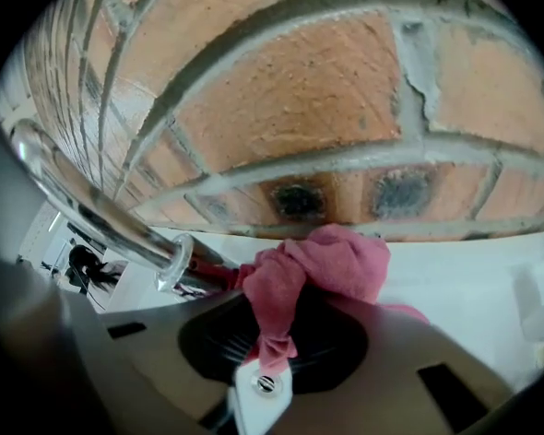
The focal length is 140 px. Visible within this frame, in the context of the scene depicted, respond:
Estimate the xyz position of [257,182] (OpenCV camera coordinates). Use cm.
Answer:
(-0.9, -2.2, 8.5)

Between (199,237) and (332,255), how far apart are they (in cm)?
19.2

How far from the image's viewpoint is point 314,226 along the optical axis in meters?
0.102

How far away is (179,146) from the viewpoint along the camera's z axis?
0.078m

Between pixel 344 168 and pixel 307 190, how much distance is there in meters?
0.024

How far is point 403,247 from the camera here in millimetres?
82

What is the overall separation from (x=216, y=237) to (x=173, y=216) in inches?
3.01

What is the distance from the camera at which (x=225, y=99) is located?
0.160 feet

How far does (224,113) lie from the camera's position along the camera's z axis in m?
0.055

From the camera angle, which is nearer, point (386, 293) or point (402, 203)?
point (402, 203)

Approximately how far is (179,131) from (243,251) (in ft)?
0.415

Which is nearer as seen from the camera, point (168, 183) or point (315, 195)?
point (315, 195)

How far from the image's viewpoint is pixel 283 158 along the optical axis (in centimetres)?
6.6

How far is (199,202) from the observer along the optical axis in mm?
127

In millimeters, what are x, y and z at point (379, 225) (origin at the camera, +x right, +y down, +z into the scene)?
(73, 6, 80)

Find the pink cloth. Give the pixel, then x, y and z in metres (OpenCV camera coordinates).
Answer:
(333, 263), at (0.039, 0.029, 0.081)

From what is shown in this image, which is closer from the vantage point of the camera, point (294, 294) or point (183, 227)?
point (294, 294)

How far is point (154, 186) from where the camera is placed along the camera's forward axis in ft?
0.434
